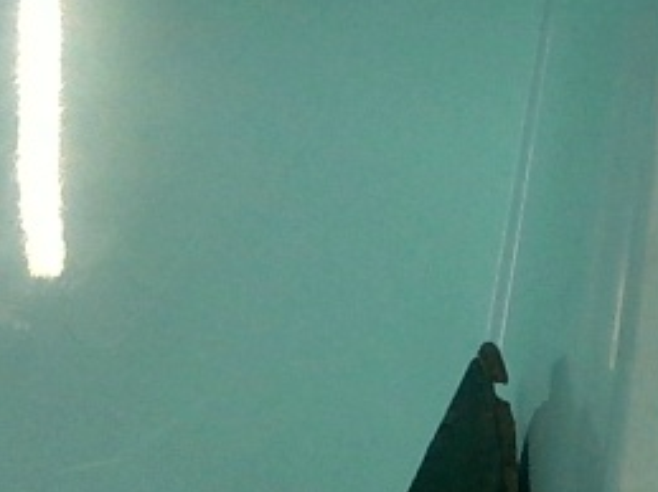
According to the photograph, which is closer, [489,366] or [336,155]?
[489,366]

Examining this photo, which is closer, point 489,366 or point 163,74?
point 489,366

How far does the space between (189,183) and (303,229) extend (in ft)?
0.068

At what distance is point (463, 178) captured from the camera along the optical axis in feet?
0.549

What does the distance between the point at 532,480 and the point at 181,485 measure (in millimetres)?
88

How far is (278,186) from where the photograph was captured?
171 mm

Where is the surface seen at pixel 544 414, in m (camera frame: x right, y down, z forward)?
(0.018, 0.014, 0.087)

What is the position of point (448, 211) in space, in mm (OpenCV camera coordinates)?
(20, -6, 167)

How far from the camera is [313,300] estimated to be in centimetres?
16.7

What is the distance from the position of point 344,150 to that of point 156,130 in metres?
0.032

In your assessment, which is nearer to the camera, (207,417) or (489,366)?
(489,366)

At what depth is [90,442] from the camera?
0.167 metres

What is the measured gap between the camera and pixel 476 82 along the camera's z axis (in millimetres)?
169

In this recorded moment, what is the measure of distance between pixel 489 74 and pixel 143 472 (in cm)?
8.5

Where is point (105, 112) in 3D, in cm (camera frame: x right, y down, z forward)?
(-3.8, -2.3, 17.6)

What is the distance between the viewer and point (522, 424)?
0.296 ft

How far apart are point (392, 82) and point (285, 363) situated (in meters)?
0.050

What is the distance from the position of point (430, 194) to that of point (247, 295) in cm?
3.4

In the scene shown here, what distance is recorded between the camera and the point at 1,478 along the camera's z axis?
0.551 ft

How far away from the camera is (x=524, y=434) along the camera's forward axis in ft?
0.292

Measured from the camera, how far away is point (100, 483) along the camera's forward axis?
0.166 m
